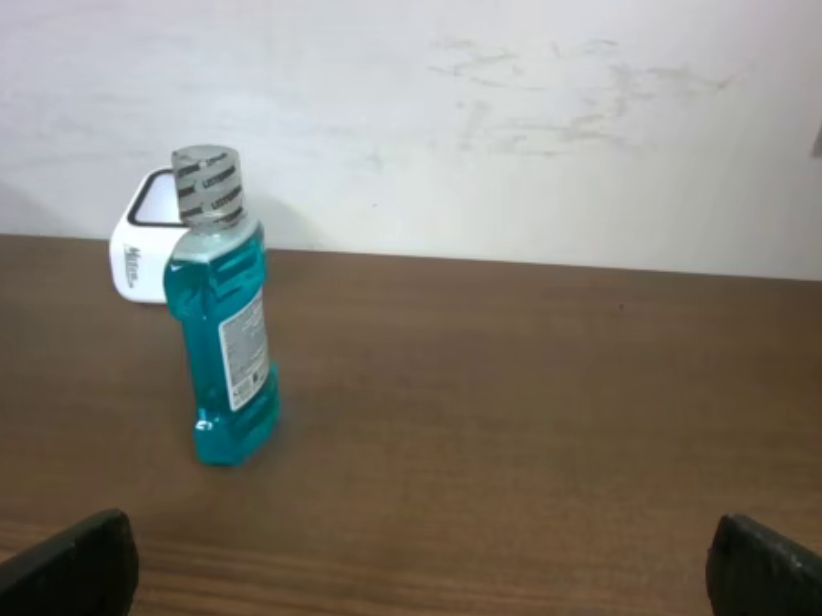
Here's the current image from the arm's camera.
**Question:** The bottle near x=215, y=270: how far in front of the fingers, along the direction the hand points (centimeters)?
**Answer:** Roughly 20.0 cm ahead of the tips.

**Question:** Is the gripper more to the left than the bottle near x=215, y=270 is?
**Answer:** No.

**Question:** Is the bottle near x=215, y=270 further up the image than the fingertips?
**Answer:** Yes.

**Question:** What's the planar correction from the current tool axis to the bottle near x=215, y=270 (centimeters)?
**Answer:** Move the gripper 10.0 cm to the left and 2.3 cm down.

